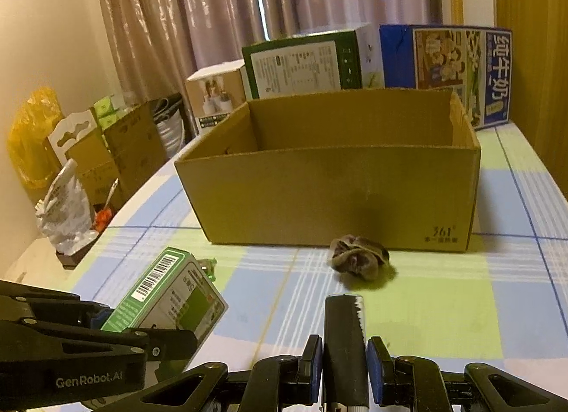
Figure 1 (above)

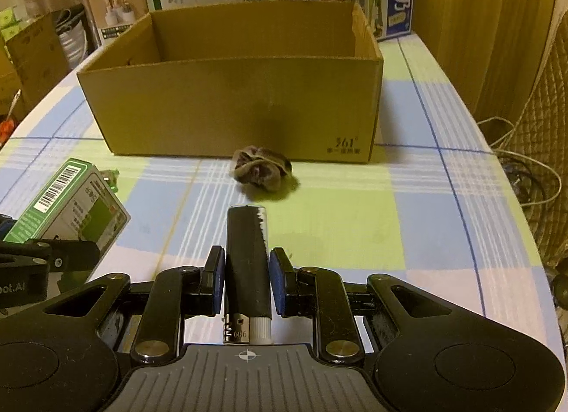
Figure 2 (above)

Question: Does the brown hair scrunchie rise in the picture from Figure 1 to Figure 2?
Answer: yes

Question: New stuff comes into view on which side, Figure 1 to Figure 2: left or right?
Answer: right

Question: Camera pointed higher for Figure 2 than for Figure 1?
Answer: no

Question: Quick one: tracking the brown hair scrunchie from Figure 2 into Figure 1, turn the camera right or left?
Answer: right

